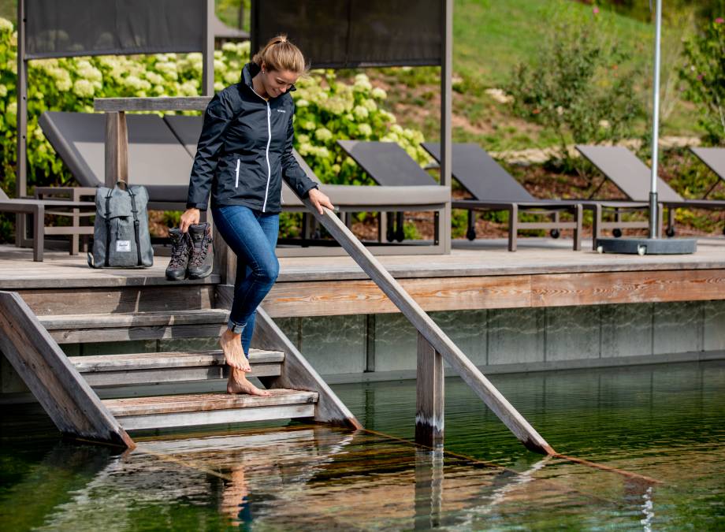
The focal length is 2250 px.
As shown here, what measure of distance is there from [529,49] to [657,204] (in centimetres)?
3313

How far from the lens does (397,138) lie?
23353mm

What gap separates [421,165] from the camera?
81.1 ft

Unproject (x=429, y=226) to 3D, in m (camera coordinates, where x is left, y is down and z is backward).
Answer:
(-0.79, -0.46, -26.37)

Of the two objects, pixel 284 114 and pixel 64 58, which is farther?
pixel 64 58

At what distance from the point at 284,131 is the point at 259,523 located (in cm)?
296

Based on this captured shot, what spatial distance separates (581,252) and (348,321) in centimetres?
400

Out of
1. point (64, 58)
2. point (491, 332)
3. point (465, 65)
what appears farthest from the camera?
point (465, 65)

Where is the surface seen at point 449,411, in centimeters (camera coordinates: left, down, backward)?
(-50, 83, -1281)

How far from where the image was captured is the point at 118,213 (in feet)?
40.8

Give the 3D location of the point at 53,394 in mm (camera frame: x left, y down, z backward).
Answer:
(1462, 607, -10633)

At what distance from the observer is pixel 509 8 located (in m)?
59.6

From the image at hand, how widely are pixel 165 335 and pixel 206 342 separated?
156 cm

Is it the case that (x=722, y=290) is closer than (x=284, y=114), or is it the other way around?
(x=284, y=114)

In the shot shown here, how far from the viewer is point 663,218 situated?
27720 mm

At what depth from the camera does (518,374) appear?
1536 centimetres

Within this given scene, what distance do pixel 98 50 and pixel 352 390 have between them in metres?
4.39

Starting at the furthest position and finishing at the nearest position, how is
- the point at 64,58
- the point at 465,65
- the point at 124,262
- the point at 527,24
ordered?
the point at 527,24, the point at 465,65, the point at 64,58, the point at 124,262

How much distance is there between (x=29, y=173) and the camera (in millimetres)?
21489

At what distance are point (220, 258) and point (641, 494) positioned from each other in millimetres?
3875

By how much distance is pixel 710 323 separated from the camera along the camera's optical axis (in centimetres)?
1690

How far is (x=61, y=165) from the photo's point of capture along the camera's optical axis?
68.2ft
